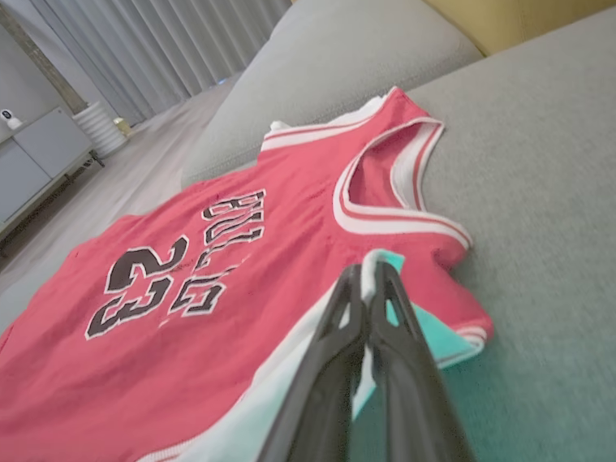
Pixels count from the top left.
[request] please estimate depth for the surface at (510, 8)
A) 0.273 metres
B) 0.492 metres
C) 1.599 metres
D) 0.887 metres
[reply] B) 0.492 metres
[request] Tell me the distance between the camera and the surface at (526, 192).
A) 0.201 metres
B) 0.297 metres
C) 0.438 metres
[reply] A) 0.201 metres
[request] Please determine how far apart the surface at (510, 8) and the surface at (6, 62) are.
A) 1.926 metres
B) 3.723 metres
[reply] B) 3.723 metres
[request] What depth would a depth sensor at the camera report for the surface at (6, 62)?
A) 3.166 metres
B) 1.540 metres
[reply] A) 3.166 metres
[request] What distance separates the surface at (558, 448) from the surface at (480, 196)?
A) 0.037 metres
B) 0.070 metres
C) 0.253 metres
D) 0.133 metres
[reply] D) 0.133 metres
